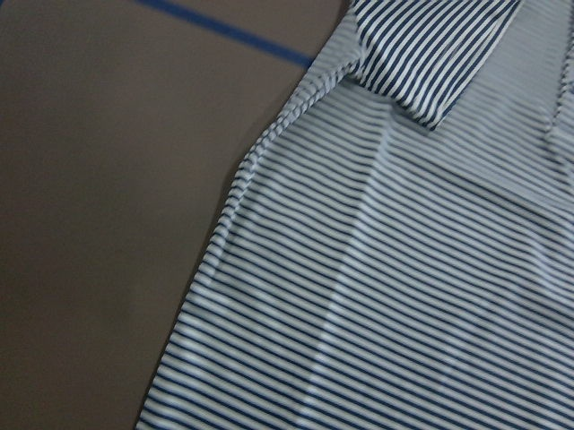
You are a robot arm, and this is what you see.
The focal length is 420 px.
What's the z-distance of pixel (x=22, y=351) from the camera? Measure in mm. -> 218 millimetres
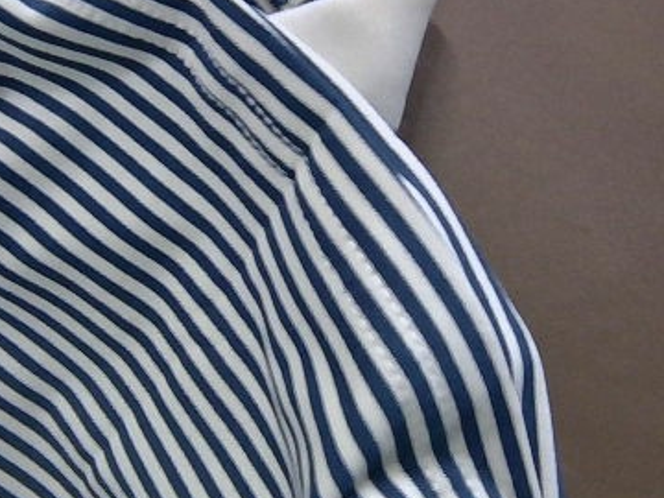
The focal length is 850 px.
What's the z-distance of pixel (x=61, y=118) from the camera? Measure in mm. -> 191 millimetres
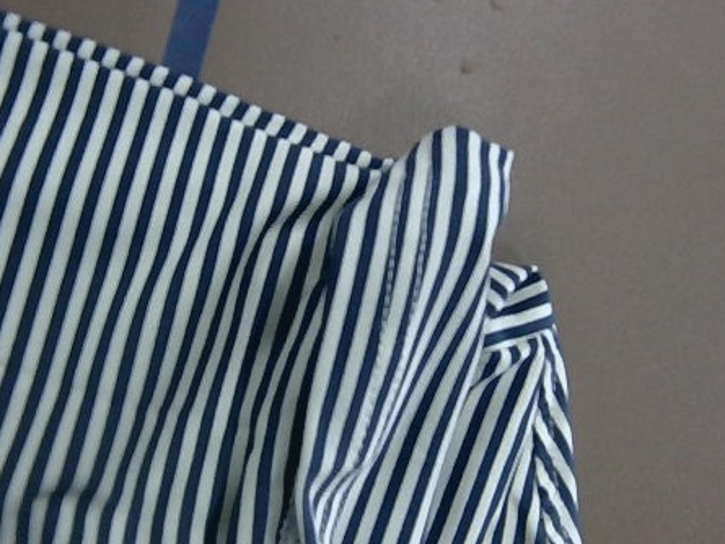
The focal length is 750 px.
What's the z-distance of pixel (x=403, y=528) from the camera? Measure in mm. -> 181 millimetres
